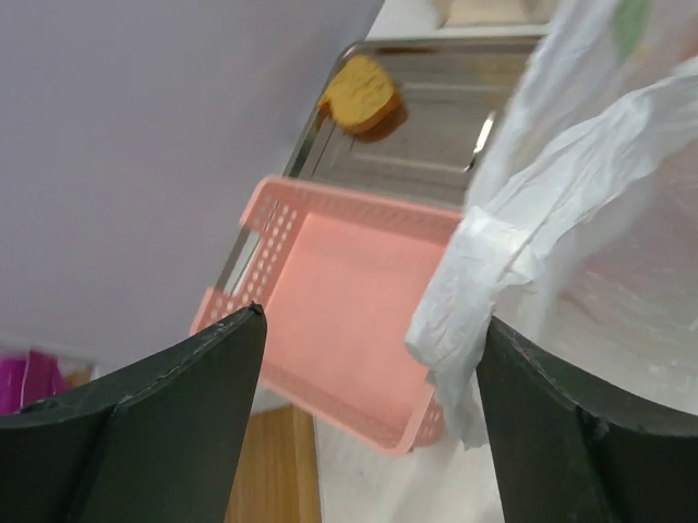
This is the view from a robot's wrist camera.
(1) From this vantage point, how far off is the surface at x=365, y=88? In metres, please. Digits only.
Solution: 0.607
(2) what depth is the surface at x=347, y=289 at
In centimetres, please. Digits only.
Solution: 54.2
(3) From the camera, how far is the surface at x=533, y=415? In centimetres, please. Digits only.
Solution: 8.7
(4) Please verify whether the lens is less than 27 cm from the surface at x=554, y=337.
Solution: Nope
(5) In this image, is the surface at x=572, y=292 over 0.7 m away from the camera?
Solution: Nope
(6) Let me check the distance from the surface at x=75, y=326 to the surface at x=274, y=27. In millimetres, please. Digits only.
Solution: 433
